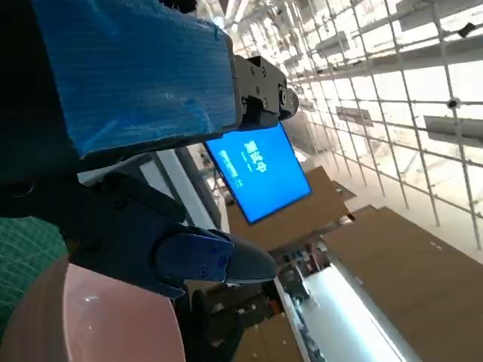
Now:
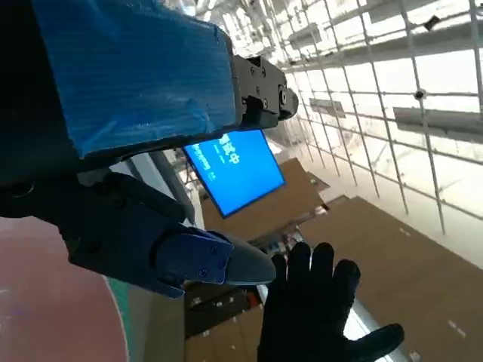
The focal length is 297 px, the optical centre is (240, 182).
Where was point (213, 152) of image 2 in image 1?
[241, 160]
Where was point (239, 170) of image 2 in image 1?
[266, 178]
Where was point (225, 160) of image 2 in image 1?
[252, 168]
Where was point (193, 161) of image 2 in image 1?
[221, 169]
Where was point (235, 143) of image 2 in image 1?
[262, 152]
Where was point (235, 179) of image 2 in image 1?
[261, 187]
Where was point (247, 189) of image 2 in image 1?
[273, 197]
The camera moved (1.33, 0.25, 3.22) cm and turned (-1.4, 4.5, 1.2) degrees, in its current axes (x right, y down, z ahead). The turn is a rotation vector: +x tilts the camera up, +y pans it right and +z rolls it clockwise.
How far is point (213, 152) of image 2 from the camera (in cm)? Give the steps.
Same point in image 1: (241, 160)
Lens distortion: small
Corrected for the turn = (241, 160) rotated by (1.4, -4.5, -1.2) degrees = (217, 153)
Parallax in x = 217 - 213 = 4 px, too small to triangulate
Depth: about 128.4 cm
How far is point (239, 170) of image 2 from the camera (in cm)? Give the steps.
Same point in image 1: (266, 178)
Lens distortion: small
Corrected for the turn = (266, 178) rotated by (1.4, -4.5, -1.2) degrees = (242, 170)
Parallax in x = 242 - 239 = 3 px, too small to triangulate
Depth: about 135.5 cm
